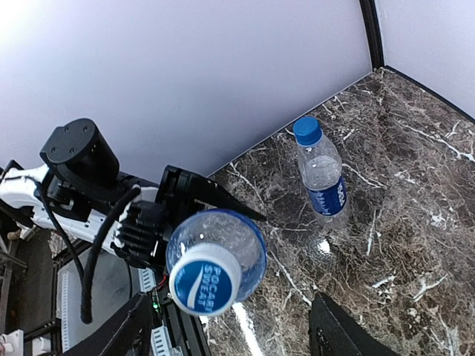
**To drag a cursor across this photo from the blue-labelled bottle at (x=217, y=257) to the blue cap at (x=307, y=130), which way would you move the mouse, left or right?**
Right.

**Compared with the blue-labelled bottle at (x=217, y=257), does the blue cap at (x=307, y=130) need the focus ring turned more toward minimum focus?**
No.

**Which statement about distance from the camera is false: the blue-labelled bottle at (x=217, y=257) is nearer or the blue cap at (x=307, y=130) is nearer?**
The blue cap is nearer.

**If you stuck a marker halfway between the blue cap at (x=307, y=130) and the blue-labelled bottle at (x=217, y=257), which side of the marker would the blue-labelled bottle at (x=217, y=257) be on, left or right?**
Left.

